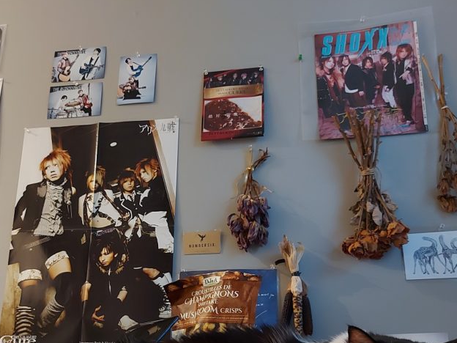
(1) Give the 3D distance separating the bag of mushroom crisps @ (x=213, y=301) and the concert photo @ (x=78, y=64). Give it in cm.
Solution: 65 cm
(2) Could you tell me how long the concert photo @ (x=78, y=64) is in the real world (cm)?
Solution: 12 cm
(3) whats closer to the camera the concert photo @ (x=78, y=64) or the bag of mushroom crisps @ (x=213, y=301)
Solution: the bag of mushroom crisps
